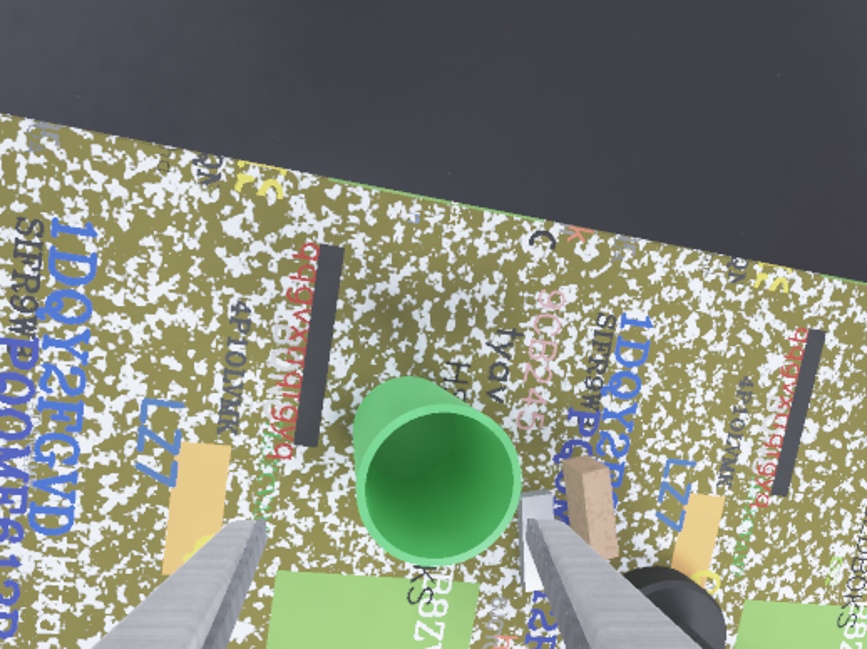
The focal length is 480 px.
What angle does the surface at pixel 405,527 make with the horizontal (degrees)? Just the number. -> 88
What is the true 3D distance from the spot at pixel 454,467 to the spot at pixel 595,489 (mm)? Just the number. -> 83
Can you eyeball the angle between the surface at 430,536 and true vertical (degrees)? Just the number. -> 1
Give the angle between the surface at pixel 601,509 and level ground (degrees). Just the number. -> 0
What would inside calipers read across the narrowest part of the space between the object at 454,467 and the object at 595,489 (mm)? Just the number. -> 67
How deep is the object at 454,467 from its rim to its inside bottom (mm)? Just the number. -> 85
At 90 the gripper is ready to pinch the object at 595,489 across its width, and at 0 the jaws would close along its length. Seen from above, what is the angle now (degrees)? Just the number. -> 80
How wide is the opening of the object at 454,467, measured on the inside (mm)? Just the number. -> 61
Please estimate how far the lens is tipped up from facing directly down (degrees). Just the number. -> 12
